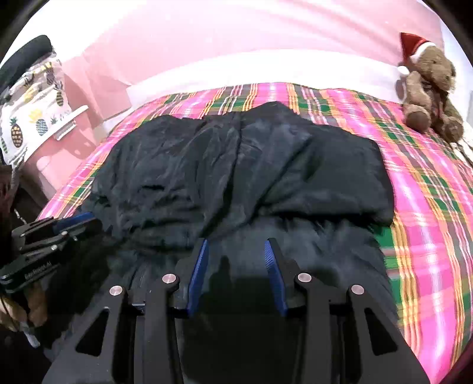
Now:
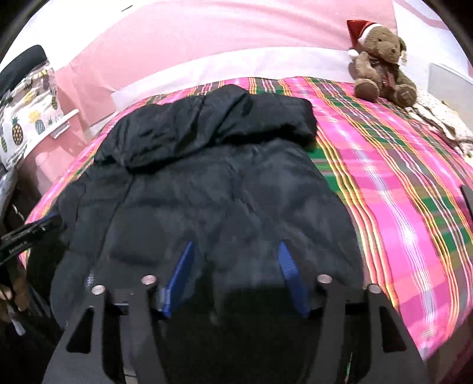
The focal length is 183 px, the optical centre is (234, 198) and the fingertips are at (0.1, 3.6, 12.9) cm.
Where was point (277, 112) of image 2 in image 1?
[353, 179]
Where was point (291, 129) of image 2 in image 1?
[370, 214]
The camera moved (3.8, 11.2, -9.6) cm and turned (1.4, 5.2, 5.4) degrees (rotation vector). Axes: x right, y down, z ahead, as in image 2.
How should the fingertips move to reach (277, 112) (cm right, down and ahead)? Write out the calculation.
Same point in image 1: (353, 179)
Lens distortion: too large to triangulate
Depth ≈ 27.1 cm
Right of the camera ≈ 7.0 cm
Down from the camera ≈ -14.3 cm
Offset = (right, down, depth) − fingertips = (7.0, -14.3, 27.1) − (0.1, 3.6, 12.9) = (6.9, -17.9, 14.2) cm
Between the fingers? no
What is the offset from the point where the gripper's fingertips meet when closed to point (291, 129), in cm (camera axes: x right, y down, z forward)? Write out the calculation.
Same point in image 1: (370, 214)
Lens distortion: too large to triangulate
Depth ≈ 26.0 cm
Right of the camera ≈ 8.8 cm
Down from the camera ≈ -10.8 cm
Offset = (right, down, depth) − fingertips = (8.8, -10.8, 26.0) − (0.1, 3.6, 12.9) = (8.7, -14.4, 13.1) cm
Between the fingers? no
